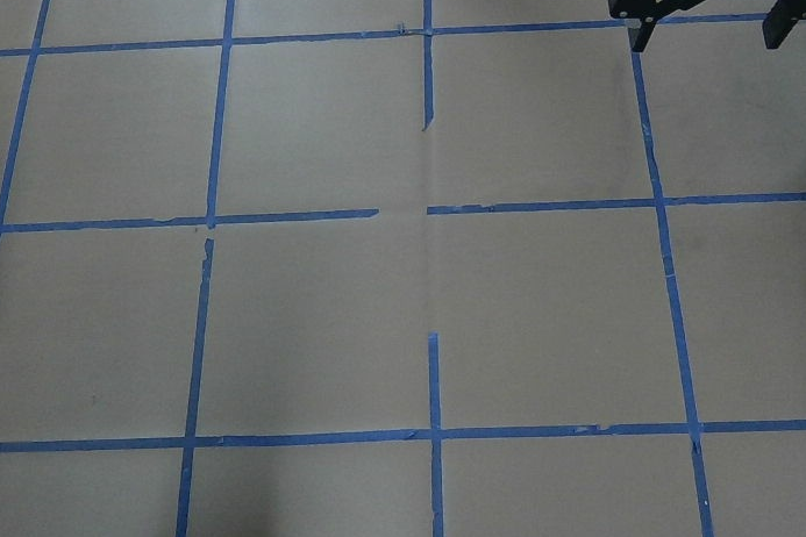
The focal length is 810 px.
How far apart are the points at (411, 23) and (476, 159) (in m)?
0.205
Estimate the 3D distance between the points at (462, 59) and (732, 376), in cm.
45.7
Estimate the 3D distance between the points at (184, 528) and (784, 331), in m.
0.612
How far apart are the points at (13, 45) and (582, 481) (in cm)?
83.9
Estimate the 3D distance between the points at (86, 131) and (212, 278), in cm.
25.1
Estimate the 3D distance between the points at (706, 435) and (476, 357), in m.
0.230
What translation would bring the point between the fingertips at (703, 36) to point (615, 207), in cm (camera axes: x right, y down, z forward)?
1.7, 11.2, 30.9
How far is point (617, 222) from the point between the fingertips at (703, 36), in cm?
33.1
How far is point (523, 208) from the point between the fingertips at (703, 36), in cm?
34.3
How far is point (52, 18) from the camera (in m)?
1.030
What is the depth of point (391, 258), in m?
0.863
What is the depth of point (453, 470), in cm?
77.1
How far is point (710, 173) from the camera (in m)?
0.882
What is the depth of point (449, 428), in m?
0.788
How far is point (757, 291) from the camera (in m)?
0.829
